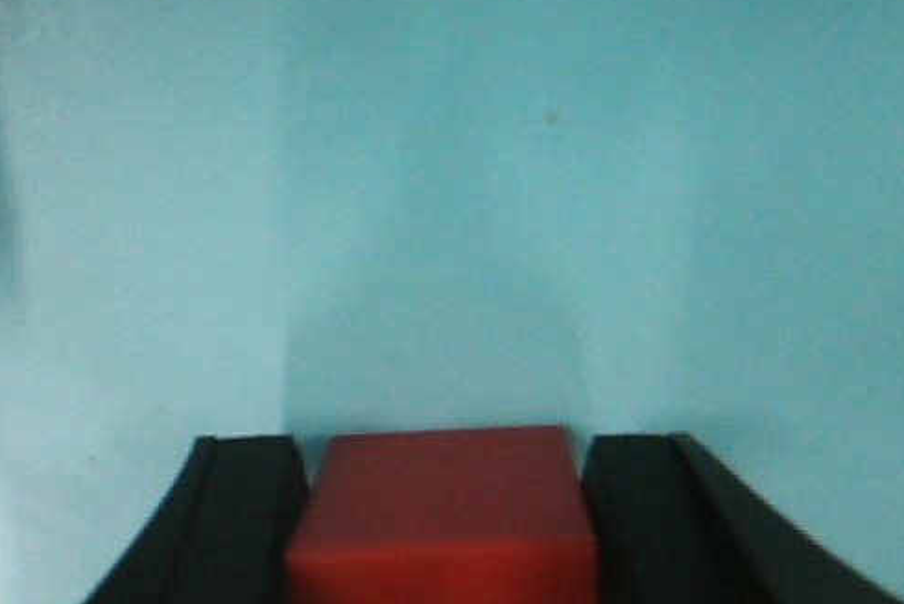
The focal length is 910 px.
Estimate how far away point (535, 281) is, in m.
0.141
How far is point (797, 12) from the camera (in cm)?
13.5
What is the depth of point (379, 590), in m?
0.101
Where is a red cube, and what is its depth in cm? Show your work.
Location: (441, 555)
Edge pixels: (290, 583), (595, 575)
Apparent size = sqrt((595 - 290)**2 + (583 - 575)**2) = 305 px
True size ~ 3.3 cm
Depth = focal length * true size / apparent size = 910 * 3.3 / 305 = 9.8 cm
